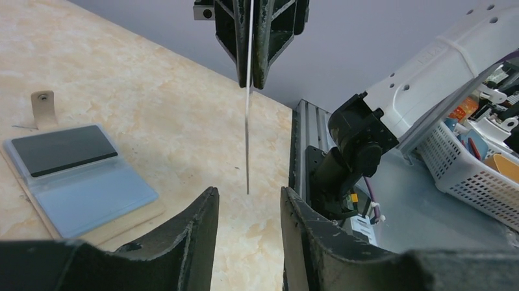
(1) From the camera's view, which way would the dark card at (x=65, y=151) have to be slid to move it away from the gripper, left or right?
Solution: left
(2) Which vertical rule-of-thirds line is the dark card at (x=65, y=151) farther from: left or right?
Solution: right
